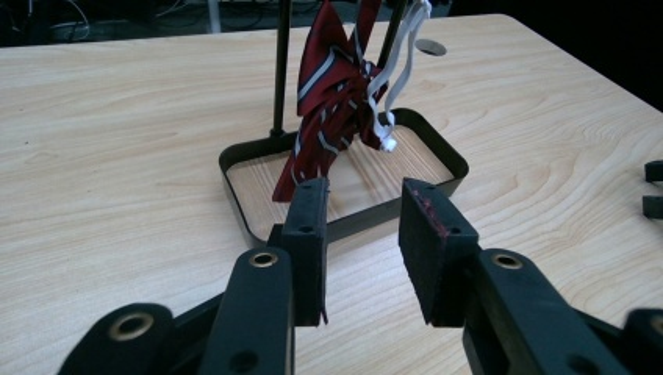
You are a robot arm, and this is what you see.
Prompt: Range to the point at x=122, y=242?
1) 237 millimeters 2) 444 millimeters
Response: 1

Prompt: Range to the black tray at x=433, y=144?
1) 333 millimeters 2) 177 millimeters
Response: 1

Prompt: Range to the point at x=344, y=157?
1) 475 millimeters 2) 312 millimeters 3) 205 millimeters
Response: 2

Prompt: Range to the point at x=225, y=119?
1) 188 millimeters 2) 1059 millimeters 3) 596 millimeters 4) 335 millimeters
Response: 4

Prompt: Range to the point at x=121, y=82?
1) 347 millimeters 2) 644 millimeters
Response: 1

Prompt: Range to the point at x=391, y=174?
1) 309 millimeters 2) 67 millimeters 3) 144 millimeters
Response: 1

